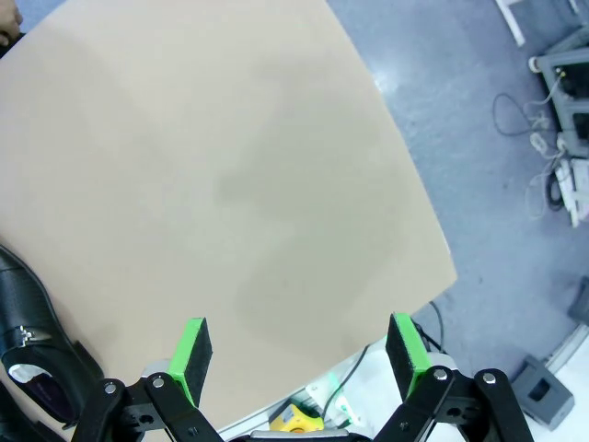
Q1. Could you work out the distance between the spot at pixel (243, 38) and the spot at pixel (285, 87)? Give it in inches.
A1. Straight line: 2.9 inches.

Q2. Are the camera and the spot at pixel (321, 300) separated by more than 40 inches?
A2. no

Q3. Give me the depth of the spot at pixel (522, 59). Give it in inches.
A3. Approximately 53.6 inches.

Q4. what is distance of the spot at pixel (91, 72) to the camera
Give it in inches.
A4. The camera is 11.6 inches from the spot at pixel (91, 72).

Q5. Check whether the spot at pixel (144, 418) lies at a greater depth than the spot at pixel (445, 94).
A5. no

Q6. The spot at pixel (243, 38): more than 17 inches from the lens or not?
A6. no

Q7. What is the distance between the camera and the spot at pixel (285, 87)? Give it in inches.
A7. The camera is 13.6 inches from the spot at pixel (285, 87).

